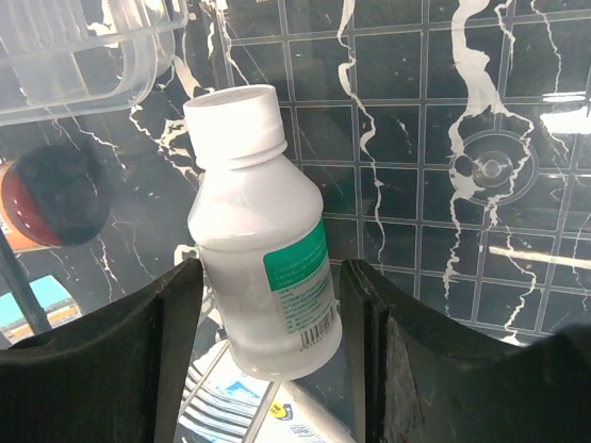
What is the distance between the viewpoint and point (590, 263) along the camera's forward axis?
137mm

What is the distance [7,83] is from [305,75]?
148 millimetres

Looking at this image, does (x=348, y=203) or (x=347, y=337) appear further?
(x=348, y=203)

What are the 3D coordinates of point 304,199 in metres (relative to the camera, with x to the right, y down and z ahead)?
(0.003, -0.007, 0.133)

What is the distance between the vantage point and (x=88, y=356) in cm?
6.4

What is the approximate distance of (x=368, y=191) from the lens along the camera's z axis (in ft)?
0.503

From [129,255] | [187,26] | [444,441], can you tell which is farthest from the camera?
[129,255]

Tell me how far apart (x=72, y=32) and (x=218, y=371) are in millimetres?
168

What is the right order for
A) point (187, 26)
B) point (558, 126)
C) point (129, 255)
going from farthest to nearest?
point (129, 255) > point (187, 26) > point (558, 126)

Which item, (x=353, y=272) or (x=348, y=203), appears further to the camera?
(x=348, y=203)

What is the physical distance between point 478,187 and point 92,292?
22.5cm

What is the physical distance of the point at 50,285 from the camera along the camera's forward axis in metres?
0.264

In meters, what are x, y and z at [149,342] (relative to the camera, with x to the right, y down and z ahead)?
(-0.031, 0.026, 0.089)

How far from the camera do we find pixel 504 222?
14.1cm

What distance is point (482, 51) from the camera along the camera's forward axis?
11.9 cm

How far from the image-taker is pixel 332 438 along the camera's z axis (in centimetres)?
21.2

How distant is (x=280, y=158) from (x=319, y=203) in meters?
0.020

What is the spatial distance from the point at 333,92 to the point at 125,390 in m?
0.108

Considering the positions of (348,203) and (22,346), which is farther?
(348,203)

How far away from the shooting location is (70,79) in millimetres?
178

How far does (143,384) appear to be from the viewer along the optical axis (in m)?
0.085

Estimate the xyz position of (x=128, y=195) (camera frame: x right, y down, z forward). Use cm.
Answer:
(-8.1, -1.3, 20.1)
